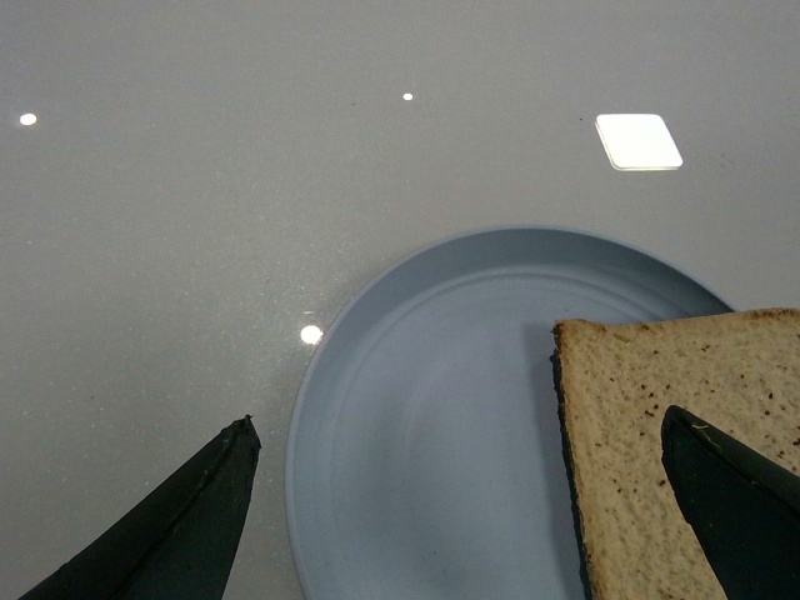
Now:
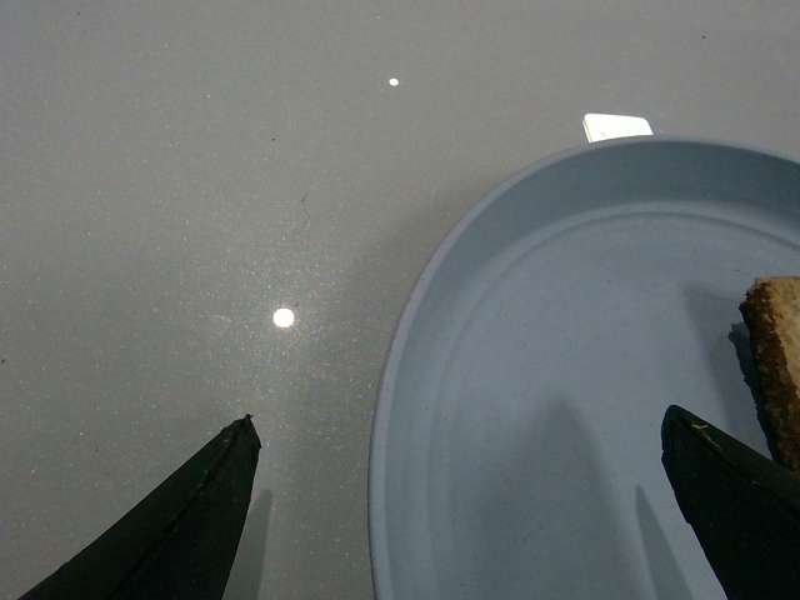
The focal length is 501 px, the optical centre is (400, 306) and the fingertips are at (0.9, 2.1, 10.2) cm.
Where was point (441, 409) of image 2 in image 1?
[343, 419]
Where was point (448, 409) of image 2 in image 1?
[347, 418]
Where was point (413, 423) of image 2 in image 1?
[321, 428]
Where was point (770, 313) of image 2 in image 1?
[556, 344]
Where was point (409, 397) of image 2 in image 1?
[317, 412]
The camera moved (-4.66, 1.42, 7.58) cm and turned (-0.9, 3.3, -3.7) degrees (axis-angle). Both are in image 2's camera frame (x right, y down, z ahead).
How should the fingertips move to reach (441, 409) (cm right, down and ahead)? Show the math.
Match in image 1: (343, 419)
Lens distortion: small
Corrected for the turn = (343, 419) rotated by (0.9, -3.3, 3.7) degrees = (307, 407)
Parallax in x = 307 - 441 = -134 px
Pixels from centre = 307 - 400 = -93 px
Depth = (focal length * move right - pixels from centre * move ahead) / parallax = (501 * (-4.66) - (-93) * 7.58) / (-134) = (-2334.66 - (-704.94)) / (-134) = -1629.72 / (-134) = 12.2 cm
Right of the camera = (x - centre x) * depth / focal length = (441 - 400) * 12.2 / 501 = 1.0 cm
Down from the camera = (y - centre y) * depth / focal length = (409 - 306) * 12.2 / 501 = 2.5 cm
Offset = (right, down, depth) - fingertips = (1.0, 2.5, 12.2) - (0.9, 2.1, 10.2) = (0.1, 0.4, 2.0) cm
Would closing now pinch that exact spot? no
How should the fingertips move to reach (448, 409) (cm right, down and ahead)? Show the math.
Match in image 1: (347, 418)
Lens distortion: small
Corrected for the turn = (347, 418) rotated by (0.9, -3.3, 3.7) degrees = (311, 406)
Parallax in x = 311 - 448 = -137 px
Pixels from centre = 311 - 400 = -89 px
Depth = (focal length * move right - pixels from centre * move ahead) / parallax = (501 * (-4.66) - (-89) * 7.58) / (-137) = (-2334.66 - (-674.62)) / (-137) = -1660.04 / (-137) = 12.1 cm
Right of the camera = (x - centre x) * depth / focal length = (448 - 400) * 12.1 / 501 = 1.2 cm
Down from the camera = (y - centre y) * depth / focal length = (409 - 306) * 12.1 / 501 = 2.5 cm
Offset = (right, down, depth) - fingertips = (1.2, 2.5, 12.1) - (0.9, 2.1, 10.2) = (0.3, 0.4, 1.9) cm
Would closing now pinch that exact spot? no
